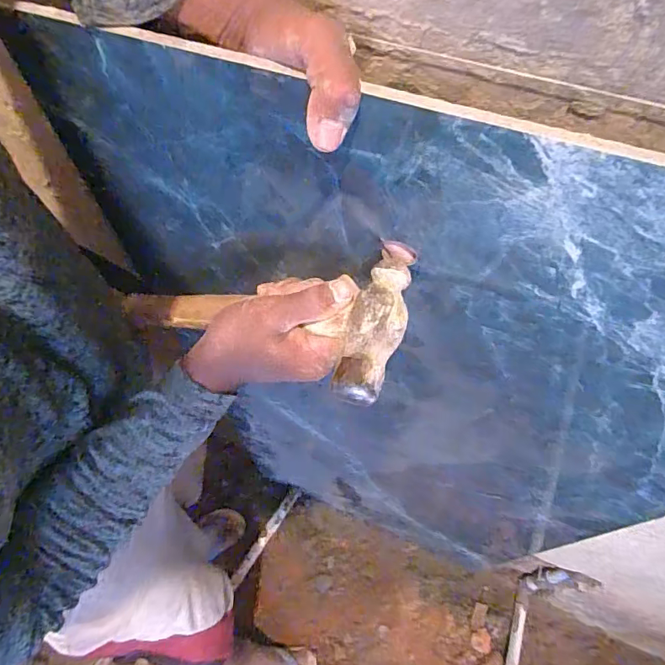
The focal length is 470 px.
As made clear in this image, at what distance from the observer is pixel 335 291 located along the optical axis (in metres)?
0.314

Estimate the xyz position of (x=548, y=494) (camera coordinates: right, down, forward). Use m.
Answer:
(0.254, 0.190, 0.554)

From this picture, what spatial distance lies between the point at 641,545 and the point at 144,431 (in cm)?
73.0

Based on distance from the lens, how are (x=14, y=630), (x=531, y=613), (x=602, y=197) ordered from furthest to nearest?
(x=531, y=613), (x=14, y=630), (x=602, y=197)

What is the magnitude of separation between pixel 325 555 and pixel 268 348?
3.541ft

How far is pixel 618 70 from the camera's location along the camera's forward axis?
0.241 metres

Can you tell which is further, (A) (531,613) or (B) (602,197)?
(A) (531,613)

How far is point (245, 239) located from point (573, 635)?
1302mm

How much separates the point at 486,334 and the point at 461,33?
19.6cm

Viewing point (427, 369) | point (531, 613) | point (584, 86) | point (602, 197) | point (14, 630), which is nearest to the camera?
point (602, 197)

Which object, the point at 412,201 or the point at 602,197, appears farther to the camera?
the point at 412,201

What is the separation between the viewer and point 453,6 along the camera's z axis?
252 mm

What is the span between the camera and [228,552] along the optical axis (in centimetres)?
117.3

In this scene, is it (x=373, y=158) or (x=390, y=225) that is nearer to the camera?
(x=373, y=158)

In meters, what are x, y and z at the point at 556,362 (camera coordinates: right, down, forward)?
(0.165, 0.022, 0.347)

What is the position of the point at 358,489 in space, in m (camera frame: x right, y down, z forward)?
(0.054, 0.328, 0.984)

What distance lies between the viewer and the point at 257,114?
27.3 cm

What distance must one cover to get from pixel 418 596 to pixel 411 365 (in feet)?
3.231

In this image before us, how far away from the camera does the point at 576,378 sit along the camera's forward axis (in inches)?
13.97

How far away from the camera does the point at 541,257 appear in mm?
272

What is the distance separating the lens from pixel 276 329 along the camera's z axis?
306mm

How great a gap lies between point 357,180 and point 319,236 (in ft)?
0.218

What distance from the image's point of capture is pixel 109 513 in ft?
1.137
